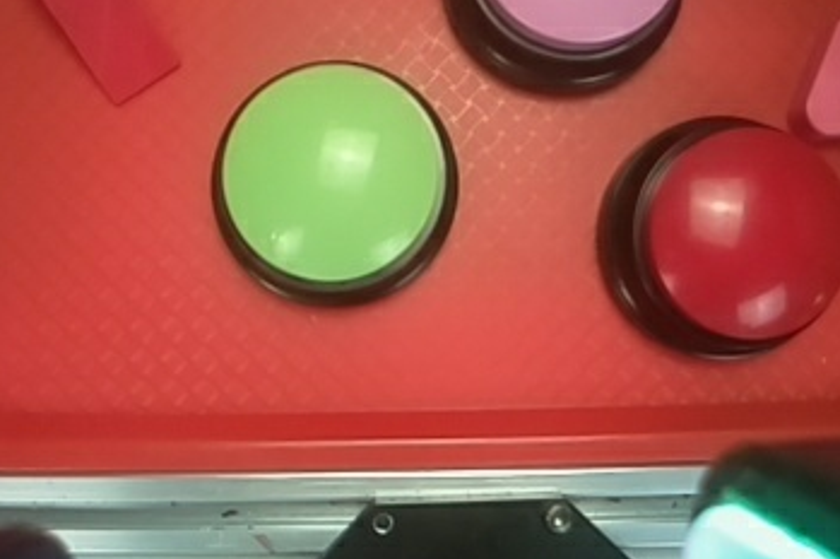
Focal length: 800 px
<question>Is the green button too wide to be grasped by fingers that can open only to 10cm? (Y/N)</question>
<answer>N.</answer>
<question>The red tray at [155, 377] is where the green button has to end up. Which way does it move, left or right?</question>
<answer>left</answer>
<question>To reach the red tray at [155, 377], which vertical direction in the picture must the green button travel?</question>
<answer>down</answer>
